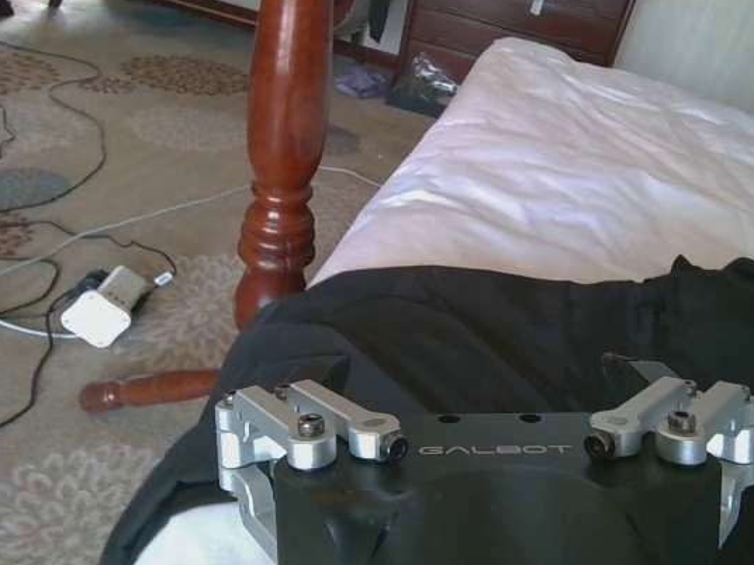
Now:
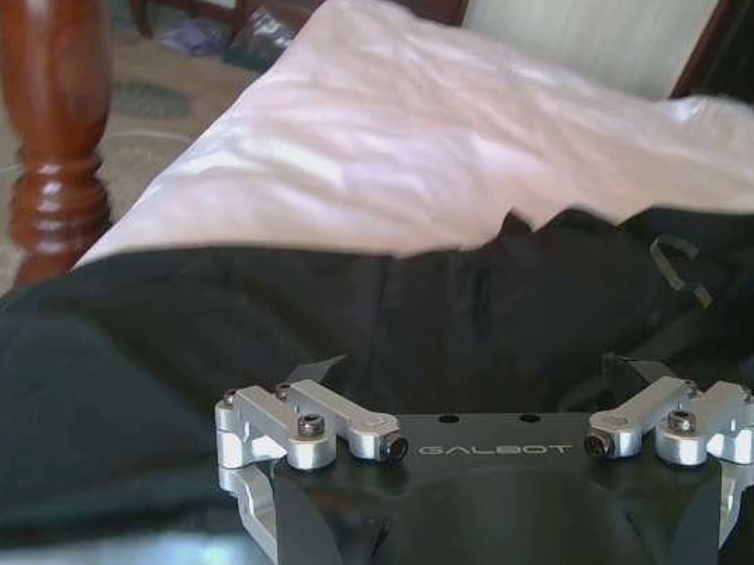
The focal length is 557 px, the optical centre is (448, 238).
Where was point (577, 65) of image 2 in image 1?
[737, 101]
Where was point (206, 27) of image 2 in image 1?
[372, 72]
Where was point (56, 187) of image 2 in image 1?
[277, 215]
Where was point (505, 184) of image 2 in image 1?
[678, 225]
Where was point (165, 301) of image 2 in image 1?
[395, 315]
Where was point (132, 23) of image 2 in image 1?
hidden
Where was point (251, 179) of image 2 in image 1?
[446, 213]
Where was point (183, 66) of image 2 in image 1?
[352, 108]
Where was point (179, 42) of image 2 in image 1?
[349, 87]
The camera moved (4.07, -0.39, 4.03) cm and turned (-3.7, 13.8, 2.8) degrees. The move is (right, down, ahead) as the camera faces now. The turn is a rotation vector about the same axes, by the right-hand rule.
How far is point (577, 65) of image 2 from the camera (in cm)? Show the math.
Same point in image 1: (737, 101)
Lens distortion: small
Corrected for the turn = (737, 101) rotated by (3.7, -13.8, -2.8) degrees = (579, 66)
Parallax in x = 579 - 577 = 2 px, too small to triangulate
Estimated depth ~ 359.3 cm
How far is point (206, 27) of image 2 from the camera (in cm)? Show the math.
Same point in image 1: (372, 72)
Lens distortion: small
Corrected for the turn = (372, 72) rotated by (3.7, -13.8, -2.8) degrees = (214, 27)
Parallax in x = 214 - 206 = 8 px, too small to triangulate
Estimated depth ~ 282.6 cm
